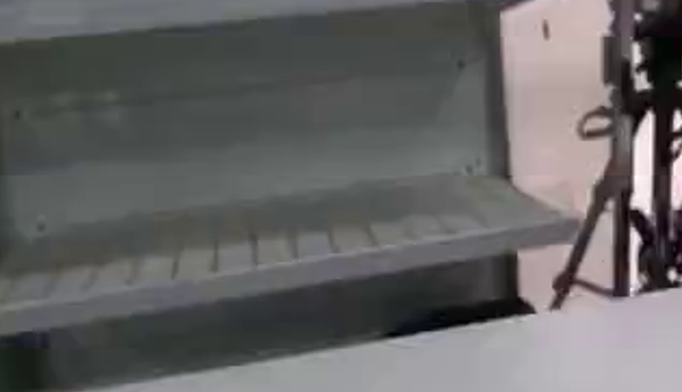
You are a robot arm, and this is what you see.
Euclidean distance pixel (174,367) to pixel (247,44) (metres): 0.61
camera depth of pixel (241,245) (metres): 1.13
depth at pixel (156,137) (metres): 1.31
Distance (pixel (156,137), pixel (336,375)) (metres): 0.88
depth offset pixel (247,44) relative to pixel (336,375) (metres): 0.78
depth reading for pixel (332,94) (metres): 1.34
